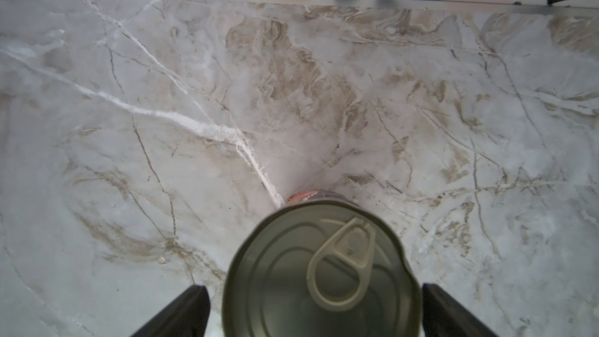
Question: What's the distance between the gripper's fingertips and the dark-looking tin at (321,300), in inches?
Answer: About 0.5 inches straight-line.

